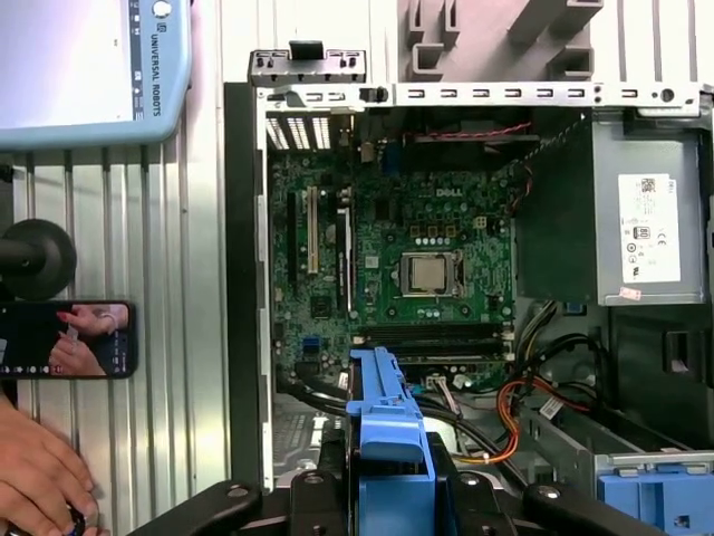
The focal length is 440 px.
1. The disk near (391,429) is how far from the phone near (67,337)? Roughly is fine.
440 mm
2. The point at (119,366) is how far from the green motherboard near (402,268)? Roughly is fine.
301 mm
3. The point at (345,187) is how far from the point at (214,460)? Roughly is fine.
314 mm
